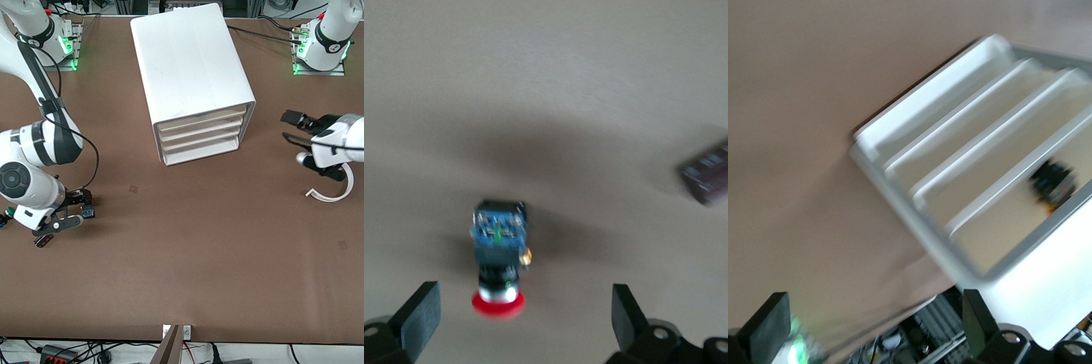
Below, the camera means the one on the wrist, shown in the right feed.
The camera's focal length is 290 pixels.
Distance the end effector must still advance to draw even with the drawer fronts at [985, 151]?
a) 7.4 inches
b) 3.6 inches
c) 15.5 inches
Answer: a) 7.4 inches
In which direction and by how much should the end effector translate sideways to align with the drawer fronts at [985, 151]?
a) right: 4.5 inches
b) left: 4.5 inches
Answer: a) right: 4.5 inches
